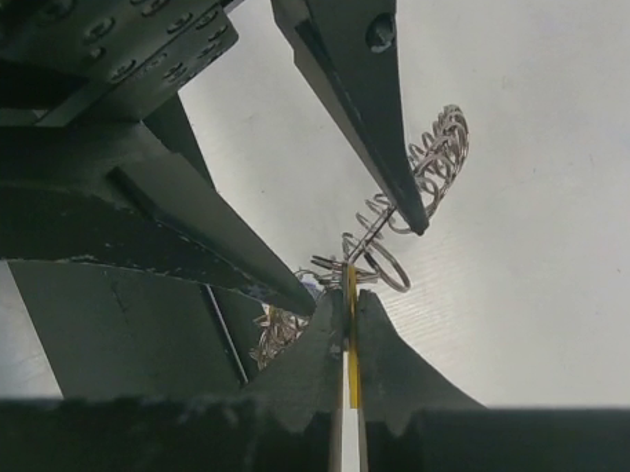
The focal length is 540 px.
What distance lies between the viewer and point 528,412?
0.032 metres

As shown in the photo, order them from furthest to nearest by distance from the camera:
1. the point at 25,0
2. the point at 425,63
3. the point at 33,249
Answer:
the point at 425,63 > the point at 33,249 > the point at 25,0

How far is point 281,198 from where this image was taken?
15.83 inches

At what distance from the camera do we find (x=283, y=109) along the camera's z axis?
1.305ft

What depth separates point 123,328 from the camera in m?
0.412

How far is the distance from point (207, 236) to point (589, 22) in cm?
37.0

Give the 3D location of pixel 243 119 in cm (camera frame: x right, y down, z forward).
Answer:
(-5.2, -8.6, 40.1)

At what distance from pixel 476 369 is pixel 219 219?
31.4 centimetres

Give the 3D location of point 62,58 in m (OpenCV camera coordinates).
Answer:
(-0.043, -0.030, 0.094)

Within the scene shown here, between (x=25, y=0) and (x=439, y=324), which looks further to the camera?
(x=439, y=324)

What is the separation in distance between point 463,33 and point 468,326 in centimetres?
21.6

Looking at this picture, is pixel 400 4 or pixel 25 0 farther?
pixel 400 4

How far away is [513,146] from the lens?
0.386 metres

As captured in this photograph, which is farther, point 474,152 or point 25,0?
point 474,152

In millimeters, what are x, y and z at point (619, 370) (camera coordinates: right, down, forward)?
(231, 102, 388)

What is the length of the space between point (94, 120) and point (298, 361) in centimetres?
7.7

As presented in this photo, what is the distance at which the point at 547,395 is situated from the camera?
393 millimetres

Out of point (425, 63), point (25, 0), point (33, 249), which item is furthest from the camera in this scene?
point (425, 63)

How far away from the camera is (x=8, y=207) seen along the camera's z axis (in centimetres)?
8.3

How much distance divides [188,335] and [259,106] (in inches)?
7.01

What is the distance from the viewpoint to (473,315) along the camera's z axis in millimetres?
394

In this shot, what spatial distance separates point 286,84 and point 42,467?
0.385 metres

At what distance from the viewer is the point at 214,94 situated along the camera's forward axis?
1.320 feet
